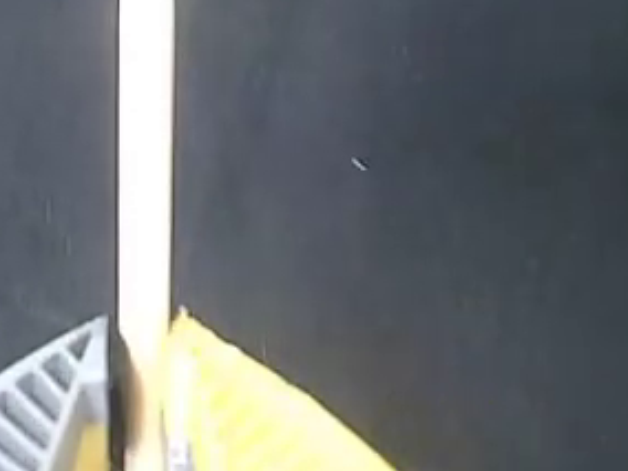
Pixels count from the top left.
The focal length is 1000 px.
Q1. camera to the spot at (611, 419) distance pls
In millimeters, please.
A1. 245 mm

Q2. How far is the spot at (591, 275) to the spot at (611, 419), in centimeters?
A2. 3.4 cm

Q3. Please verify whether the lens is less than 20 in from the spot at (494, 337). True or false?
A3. true

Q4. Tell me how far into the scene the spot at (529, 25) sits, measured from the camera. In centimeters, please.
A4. 22.6 cm

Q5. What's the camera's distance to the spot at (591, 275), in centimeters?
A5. 23.8 cm

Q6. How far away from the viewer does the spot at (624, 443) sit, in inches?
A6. 9.7 in

